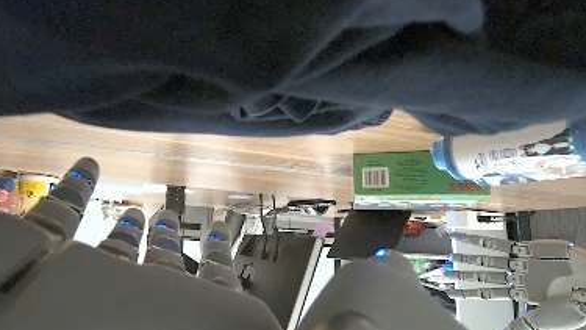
- i need the depth for pixel (x=32, y=163)
[cm] Format: JSON
- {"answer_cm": 54.7}
- Report the point-to-point distance between pixel (x=302, y=55) and pixel (x=549, y=19). [cm] Format: JSON
- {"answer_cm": 8.8}
- Range to pixel (x=253, y=280) (cm)? Format: JSON
- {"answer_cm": 113.8}
- Measure the straight-line distance from pixel (x=32, y=163) to pixel (x=5, y=105). [cm] Format: JSON
- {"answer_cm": 62.9}
- i need the depth for pixel (x=302, y=55)
[cm] Format: JSON
- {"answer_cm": 6.5}
